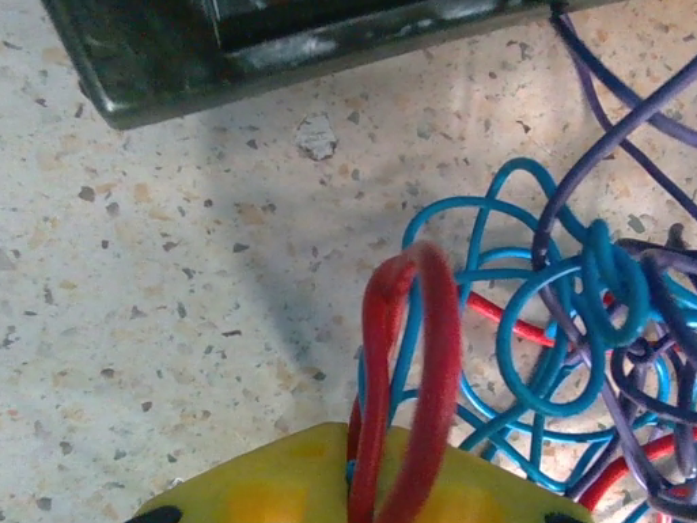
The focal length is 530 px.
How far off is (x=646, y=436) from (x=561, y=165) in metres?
0.063

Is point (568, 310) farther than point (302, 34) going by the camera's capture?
Yes

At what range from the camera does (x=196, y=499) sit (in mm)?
66

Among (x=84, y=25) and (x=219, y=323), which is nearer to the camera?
(x=84, y=25)

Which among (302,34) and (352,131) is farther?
(352,131)

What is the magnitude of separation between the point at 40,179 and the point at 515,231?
87 millimetres

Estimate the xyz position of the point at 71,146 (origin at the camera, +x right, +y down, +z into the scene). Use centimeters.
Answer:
(-4.5, -1.9, 8.6)

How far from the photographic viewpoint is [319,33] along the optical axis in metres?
0.062

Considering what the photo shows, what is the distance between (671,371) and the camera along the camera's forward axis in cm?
10.9

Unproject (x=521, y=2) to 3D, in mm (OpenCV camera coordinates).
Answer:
(24, -35, 71)

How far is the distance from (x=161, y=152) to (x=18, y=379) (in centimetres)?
4.4

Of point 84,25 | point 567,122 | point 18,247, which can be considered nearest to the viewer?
point 84,25

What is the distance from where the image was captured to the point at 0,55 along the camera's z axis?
83 mm

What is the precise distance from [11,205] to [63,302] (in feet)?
0.057

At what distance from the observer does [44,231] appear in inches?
3.37

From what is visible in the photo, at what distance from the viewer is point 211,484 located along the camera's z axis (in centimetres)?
7.0

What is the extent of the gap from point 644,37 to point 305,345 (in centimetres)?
9.8

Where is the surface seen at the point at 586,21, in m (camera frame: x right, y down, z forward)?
(0.050, -0.051, 0.110)

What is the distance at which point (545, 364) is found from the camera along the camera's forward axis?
0.353ft

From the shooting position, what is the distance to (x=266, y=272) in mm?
95

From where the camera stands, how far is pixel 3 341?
0.278ft

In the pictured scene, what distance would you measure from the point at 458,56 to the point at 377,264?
1.72 inches

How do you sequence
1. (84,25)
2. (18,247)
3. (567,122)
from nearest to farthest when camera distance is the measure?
(84,25), (18,247), (567,122)
